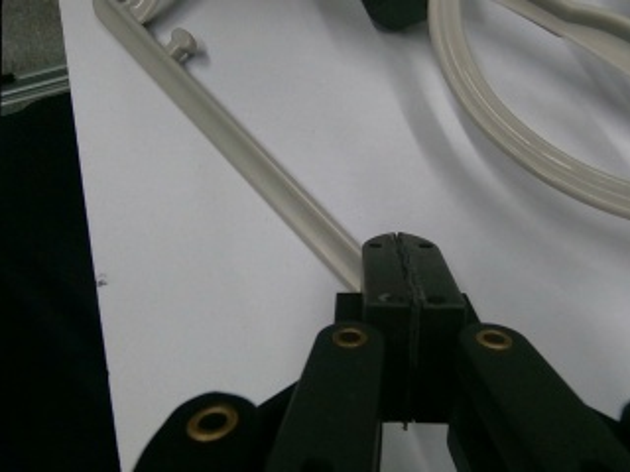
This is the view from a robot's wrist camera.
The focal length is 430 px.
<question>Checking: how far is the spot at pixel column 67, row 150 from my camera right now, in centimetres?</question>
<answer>about 26.2 cm</answer>
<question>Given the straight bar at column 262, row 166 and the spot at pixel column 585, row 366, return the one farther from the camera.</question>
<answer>the straight bar at column 262, row 166</answer>
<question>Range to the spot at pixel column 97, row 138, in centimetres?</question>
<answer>about 17.9 cm</answer>
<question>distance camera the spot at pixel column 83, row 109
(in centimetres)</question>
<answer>about 18.9 cm</answer>
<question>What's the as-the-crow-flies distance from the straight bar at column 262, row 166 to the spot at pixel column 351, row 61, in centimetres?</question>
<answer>about 6.2 cm</answer>
